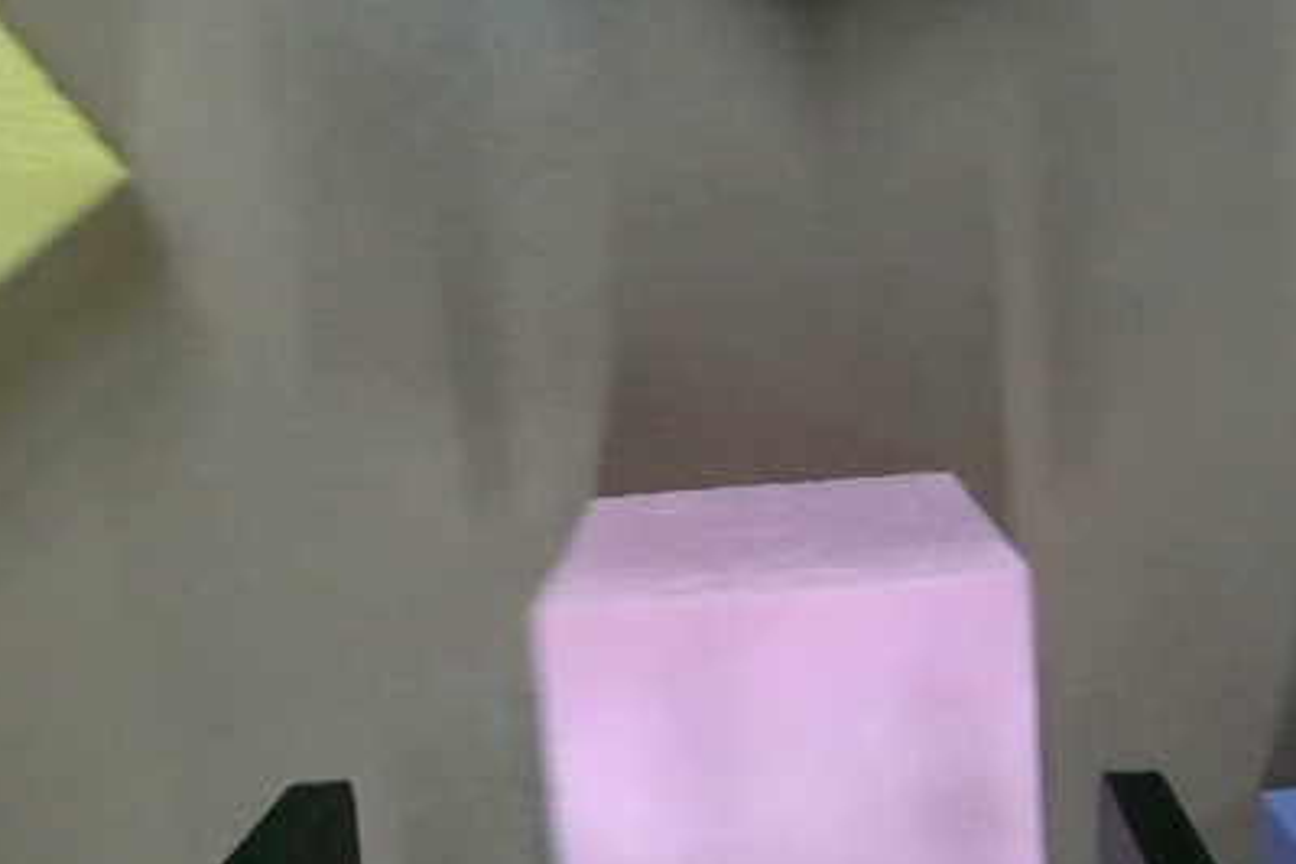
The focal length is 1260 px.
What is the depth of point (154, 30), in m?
0.193
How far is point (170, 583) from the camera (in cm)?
20.4
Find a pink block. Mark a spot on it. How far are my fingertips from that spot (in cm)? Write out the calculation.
Where the fingertips would meet: pixel (730, 797), depth ≈ 16.4 cm
Pink block: pixel (787, 673), depth ≈ 14.9 cm
Forward = object depth - fingertip depth = 14.9 - 16.4 = -1.5 cm
Right of the fingertips ≈ 0.8 cm
Down from the fingertips ≈ -2.0 cm
Straight-line distance = √(forward² + right² + down²) = √((-1.5)² + 0.8² + (-2.0)²) = 2.6 cm
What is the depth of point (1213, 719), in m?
0.218
